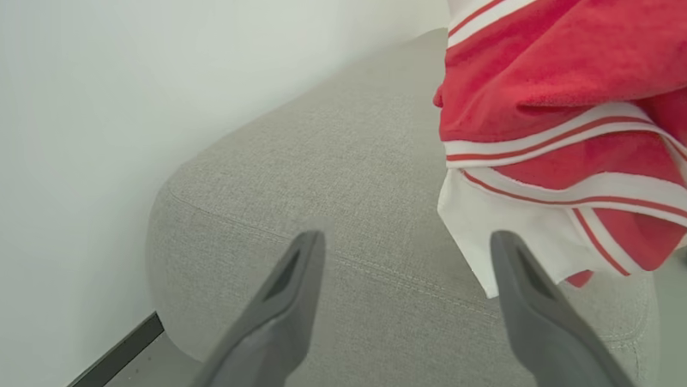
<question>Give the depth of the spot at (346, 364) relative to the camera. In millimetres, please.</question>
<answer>About 407 millimetres from the camera.</answer>
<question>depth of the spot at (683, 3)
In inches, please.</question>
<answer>Somewhere near 5.4 inches.</answer>
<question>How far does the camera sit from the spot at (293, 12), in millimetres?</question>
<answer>It's about 730 millimetres away.</answer>
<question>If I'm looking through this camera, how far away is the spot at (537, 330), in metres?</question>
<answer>The camera is 0.074 metres from the spot at (537, 330).</answer>
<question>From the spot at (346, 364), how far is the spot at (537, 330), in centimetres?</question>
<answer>Around 36.1 centimetres, point to point.</answer>
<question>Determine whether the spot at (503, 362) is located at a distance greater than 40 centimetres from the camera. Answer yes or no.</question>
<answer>no</answer>
